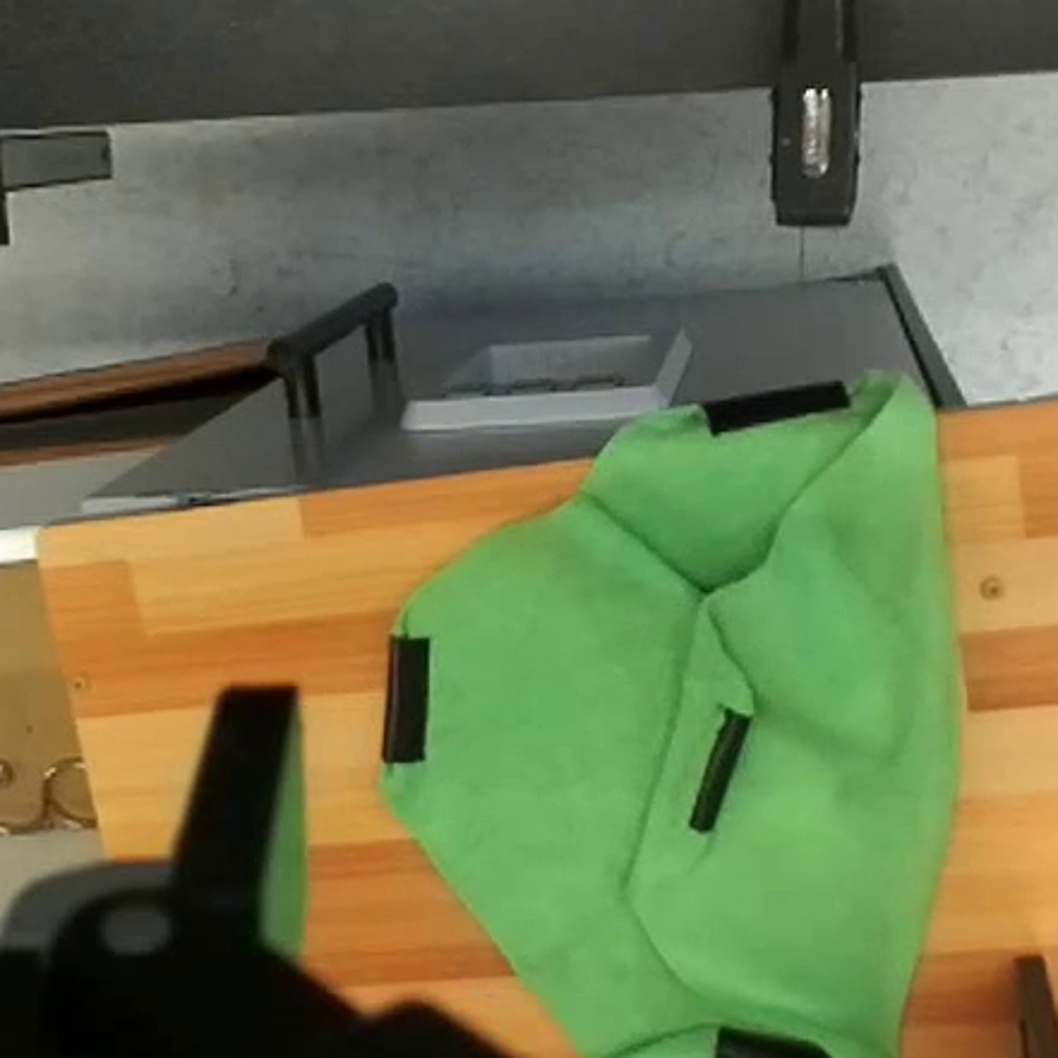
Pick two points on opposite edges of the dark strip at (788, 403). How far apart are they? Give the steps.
True span ~ 4.9 cm
Opposite edges: (705, 420), (848, 391)
Span in pixels = sqrt((848 - 705)**2 + (420 - 391)**2) = 146 px
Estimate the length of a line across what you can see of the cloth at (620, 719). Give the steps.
True span ~ 18.2 cm
Opposite edges: (419, 698), (956, 756)
Span in pixels = sqrt((956 - 419)**2 + (756 - 698)**2) = 540 px
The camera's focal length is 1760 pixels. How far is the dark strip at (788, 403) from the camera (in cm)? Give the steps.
Distance = focal length * true span / span in pixels = 1760 * 4.9 / 146 = 59.1 cm
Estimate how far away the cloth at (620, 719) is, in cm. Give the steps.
Distance = focal length * true span / span in pixels = 1760 * 18.2 / 540 = 59.3 cm
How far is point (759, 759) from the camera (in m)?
0.601
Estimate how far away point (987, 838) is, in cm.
62.6
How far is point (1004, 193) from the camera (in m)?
1.140
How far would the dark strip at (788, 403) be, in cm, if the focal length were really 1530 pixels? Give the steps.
Distance = focal length * true span / span in pixels = 1530 * 4.9 / 146 = 51.3 cm
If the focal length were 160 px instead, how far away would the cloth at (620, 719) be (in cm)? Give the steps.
Distance = focal length * true span / span in pixels = 160 * 18.2 / 540 = 5.4 cm
